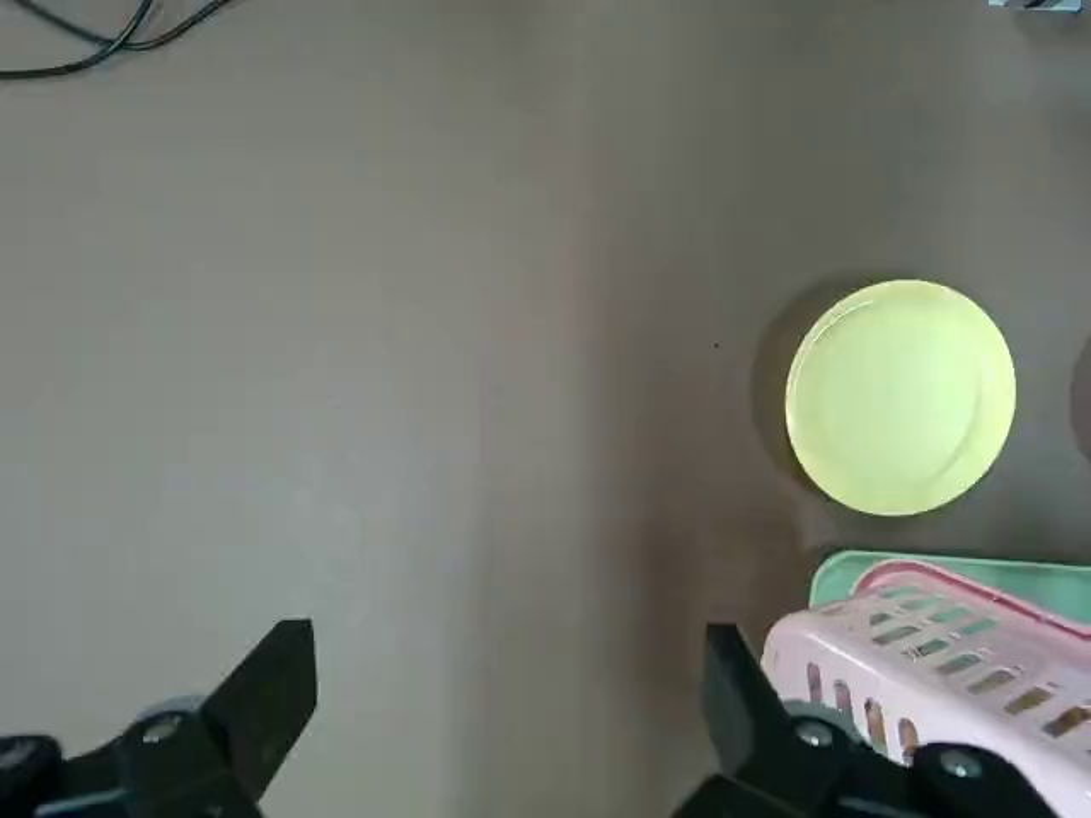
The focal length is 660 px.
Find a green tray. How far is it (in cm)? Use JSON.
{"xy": [1059, 588], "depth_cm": 55.1}
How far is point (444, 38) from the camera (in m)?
0.491
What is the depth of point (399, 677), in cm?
54.2
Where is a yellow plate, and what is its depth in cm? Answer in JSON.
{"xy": [899, 401], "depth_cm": 52.8}
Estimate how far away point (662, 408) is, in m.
0.526
